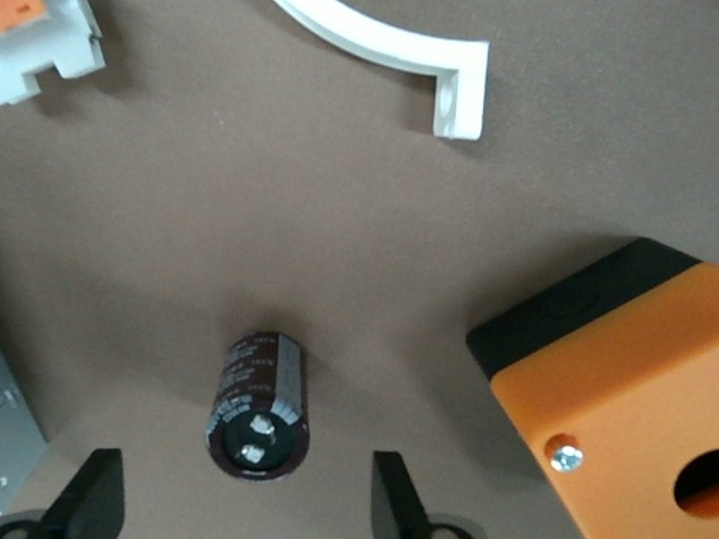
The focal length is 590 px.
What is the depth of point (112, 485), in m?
0.148
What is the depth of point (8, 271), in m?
0.199
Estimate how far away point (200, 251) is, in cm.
19.6
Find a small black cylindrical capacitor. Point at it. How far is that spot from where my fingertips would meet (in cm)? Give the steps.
Where the fingertips would meet: at (245, 496), depth ~ 16.4 cm
Small black cylindrical capacitor: at (259, 415), depth ~ 16.2 cm
Forward = object depth - fingertip depth = 16.2 - 16.4 = -0.2 cm
Right of the fingertips ~ 0.4 cm
Down from the fingertips ~ -2.3 cm
Straight-line distance = sqrt(forward**2 + right**2 + down**2) = sqrt((-0.2)**2 + 0.4**2 + (-2.3)**2) = 2.3 cm
